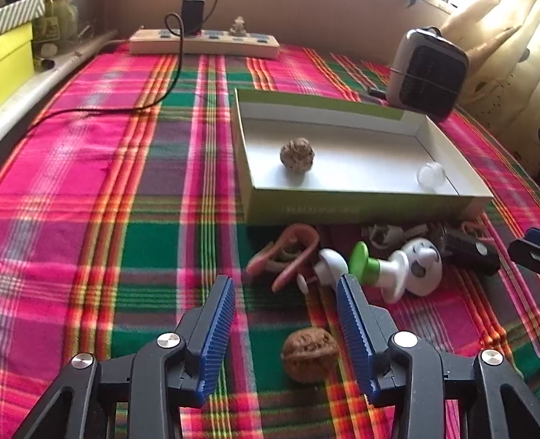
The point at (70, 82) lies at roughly 30.9 centimetres from the camera.
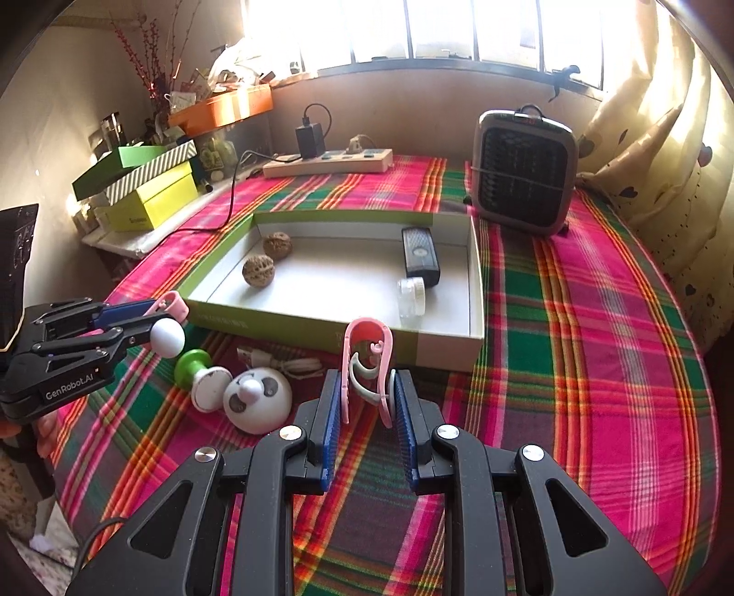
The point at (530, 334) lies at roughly 18.5 centimetres from the camera.
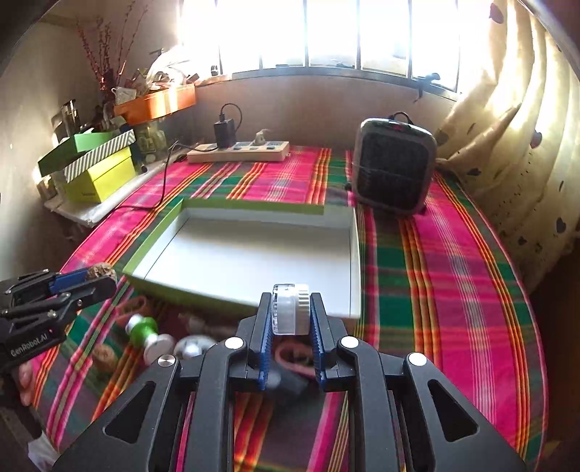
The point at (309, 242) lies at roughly 26.6 centimetres from the camera.
